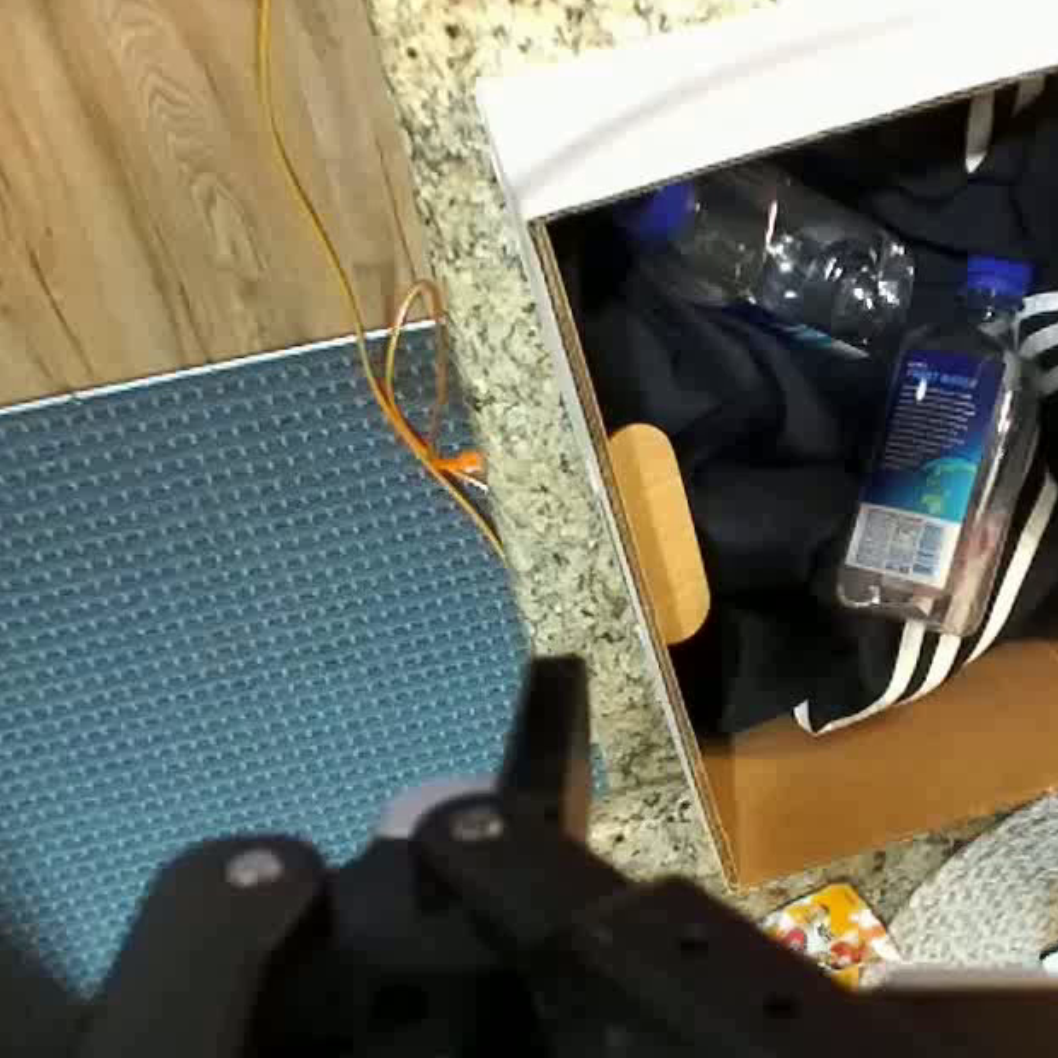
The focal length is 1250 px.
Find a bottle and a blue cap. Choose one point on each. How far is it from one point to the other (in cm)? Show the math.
Bottle: pixel (956, 442), depth ≈ 54.4 cm
Blue cap: pixel (994, 272), depth ≈ 54.7 cm
Offset across the image ≈ 7.7 cm
Depth offset = 54.7 − 54.4 = 0.3 cm
Straight-line distance = √(offset across the image² + depth offset²) = √(7.7² + 0.3²) = 7.7 cm
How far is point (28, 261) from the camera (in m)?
1.314
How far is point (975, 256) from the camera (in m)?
0.548
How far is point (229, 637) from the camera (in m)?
1.499
